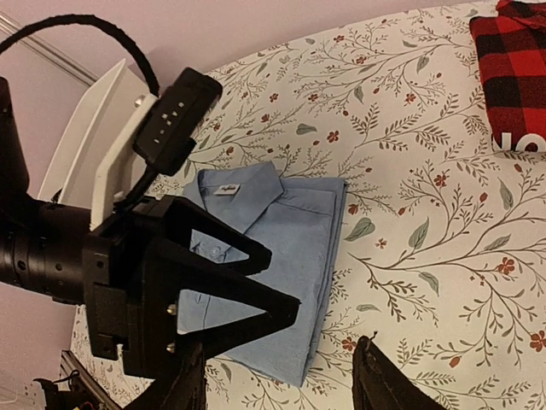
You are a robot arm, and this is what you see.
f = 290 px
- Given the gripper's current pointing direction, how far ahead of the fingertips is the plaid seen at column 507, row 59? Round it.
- Estimated 0.19 m.
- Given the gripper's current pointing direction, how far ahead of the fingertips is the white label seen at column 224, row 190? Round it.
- Estimated 0.28 m.
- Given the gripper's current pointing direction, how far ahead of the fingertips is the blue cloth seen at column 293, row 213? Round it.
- Estimated 0.21 m.
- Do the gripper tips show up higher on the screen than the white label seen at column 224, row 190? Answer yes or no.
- No.
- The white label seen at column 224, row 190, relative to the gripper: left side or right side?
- The white label seen at column 224, row 190? left.
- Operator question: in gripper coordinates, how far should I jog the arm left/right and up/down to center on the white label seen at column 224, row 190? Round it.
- It's 0.06 m left and 0.05 m down in the gripper's frame.
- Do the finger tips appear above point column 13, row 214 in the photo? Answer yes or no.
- No.
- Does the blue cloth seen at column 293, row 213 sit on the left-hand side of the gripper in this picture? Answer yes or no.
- No
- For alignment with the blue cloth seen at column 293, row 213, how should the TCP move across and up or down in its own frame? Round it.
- To center the blue cloth seen at column 293, row 213 on the tool axis, the gripper moves 0.02 m right and 0.05 m down.
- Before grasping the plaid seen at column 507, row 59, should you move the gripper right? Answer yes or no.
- Yes
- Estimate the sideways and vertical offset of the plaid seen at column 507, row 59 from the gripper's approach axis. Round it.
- The sideways and vertical offset from the gripper's axis to the plaid seen at column 507, row 59 is 0.24 m right and 0.13 m up.
